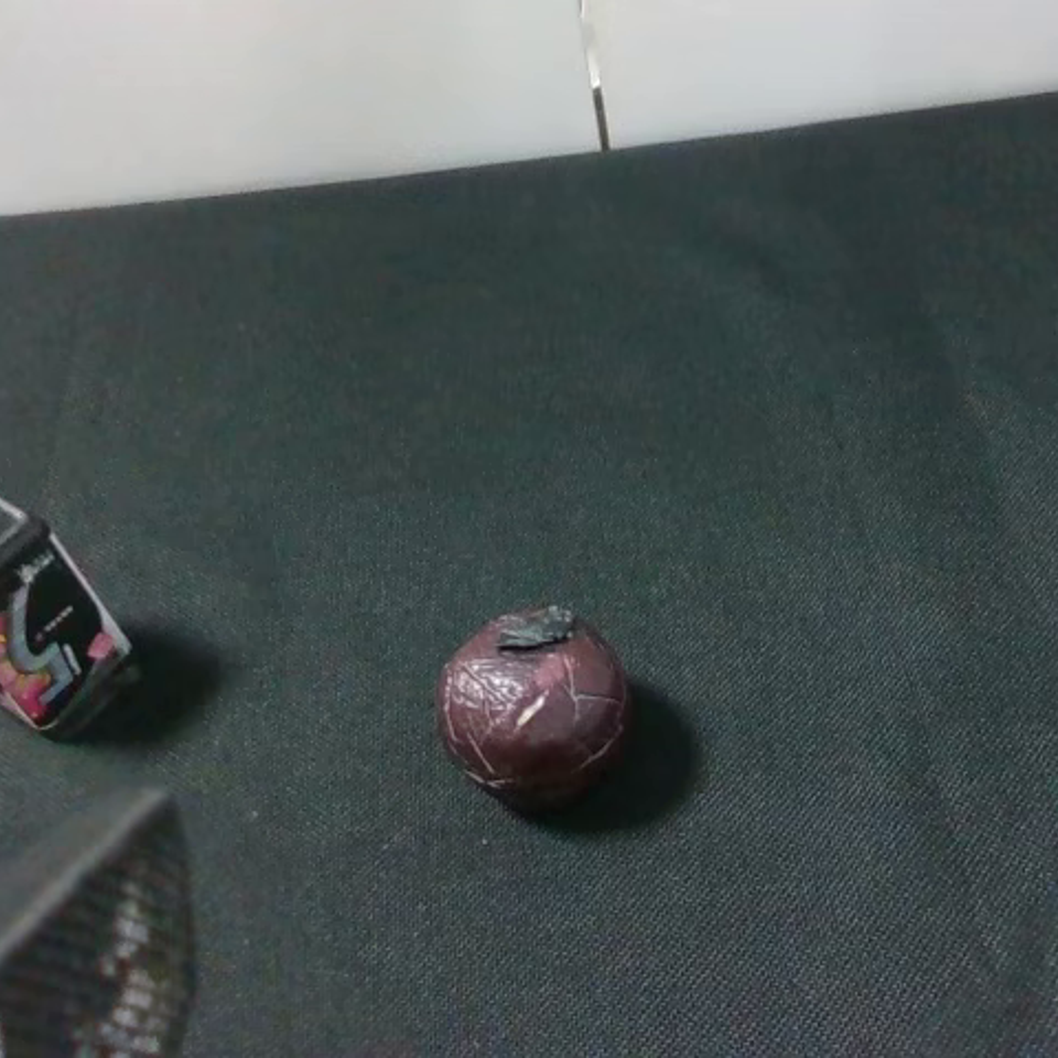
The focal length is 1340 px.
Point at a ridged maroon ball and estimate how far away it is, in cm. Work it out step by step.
Pixel: (534, 695)
Endpoints: (467, 774), (601, 640)
Span in the image = √((601 − 467)² + (774 − 640)²) = 190 px
Physical span ≈ 5.6 cm
Distance from the camera = focal length × physical span / span in the image = 1340 × 5.6 / 190 = 39.5 cm
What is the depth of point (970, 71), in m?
0.668
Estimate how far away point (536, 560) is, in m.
0.490
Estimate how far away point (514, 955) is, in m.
0.394
